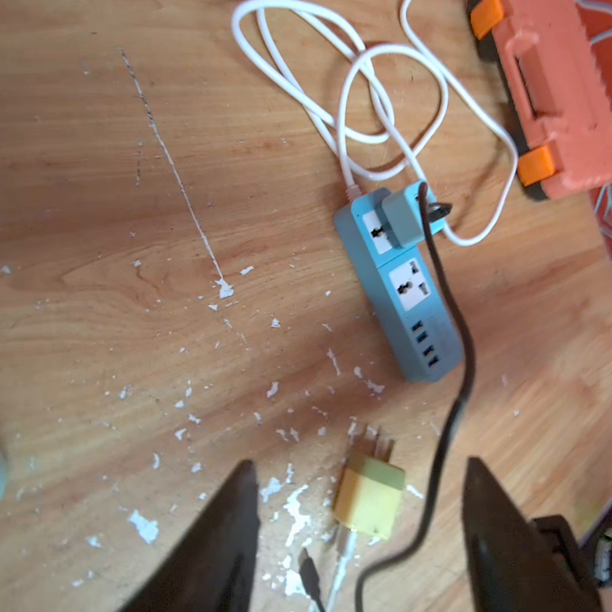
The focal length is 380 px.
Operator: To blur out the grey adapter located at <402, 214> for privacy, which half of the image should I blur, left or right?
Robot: right
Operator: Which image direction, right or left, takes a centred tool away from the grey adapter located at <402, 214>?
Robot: left
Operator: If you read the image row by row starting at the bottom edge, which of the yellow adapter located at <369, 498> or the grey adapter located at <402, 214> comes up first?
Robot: the yellow adapter
